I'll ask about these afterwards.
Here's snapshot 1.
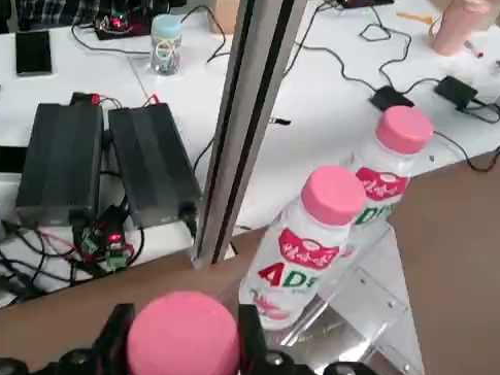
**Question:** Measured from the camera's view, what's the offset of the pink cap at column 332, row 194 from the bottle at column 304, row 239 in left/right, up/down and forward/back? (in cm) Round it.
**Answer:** Right 1 centimeter, up 3 centimeters, back 2 centimeters

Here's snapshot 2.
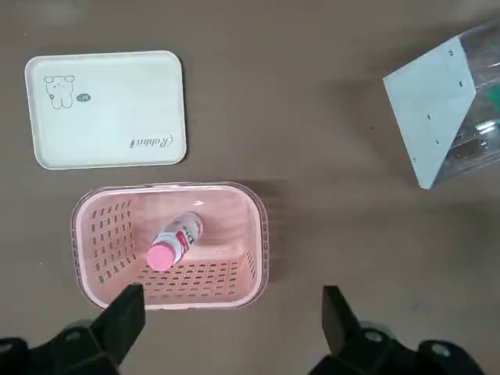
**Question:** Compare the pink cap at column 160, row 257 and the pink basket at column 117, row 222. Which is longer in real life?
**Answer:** The pink basket

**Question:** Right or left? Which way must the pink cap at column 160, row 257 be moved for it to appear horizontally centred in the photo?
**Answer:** Right

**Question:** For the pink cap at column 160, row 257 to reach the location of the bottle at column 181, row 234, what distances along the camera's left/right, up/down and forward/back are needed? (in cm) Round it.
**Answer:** Right 2 centimeters, up 3 centimeters, forward 5 centimeters

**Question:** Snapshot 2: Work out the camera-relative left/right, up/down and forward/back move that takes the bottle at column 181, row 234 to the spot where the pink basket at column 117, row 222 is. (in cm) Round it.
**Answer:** Left 14 centimeters, up 1 centimeter, forward 8 centimeters

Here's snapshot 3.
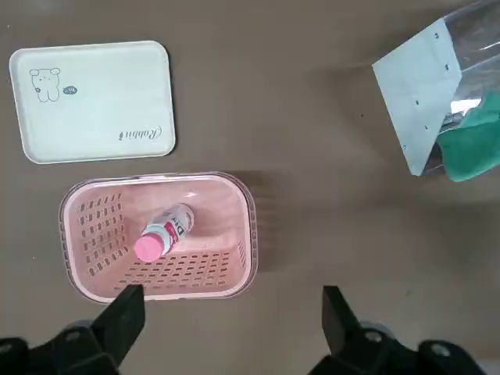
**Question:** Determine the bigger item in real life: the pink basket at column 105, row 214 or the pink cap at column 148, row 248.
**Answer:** The pink basket

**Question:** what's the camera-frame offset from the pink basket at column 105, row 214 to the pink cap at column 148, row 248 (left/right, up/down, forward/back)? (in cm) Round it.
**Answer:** Right 12 centimeters, down 4 centimeters, back 12 centimeters

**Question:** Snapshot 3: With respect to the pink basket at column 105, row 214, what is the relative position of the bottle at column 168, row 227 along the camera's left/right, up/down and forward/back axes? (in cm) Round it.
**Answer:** Right 14 centimeters, down 1 centimeter, back 7 centimeters

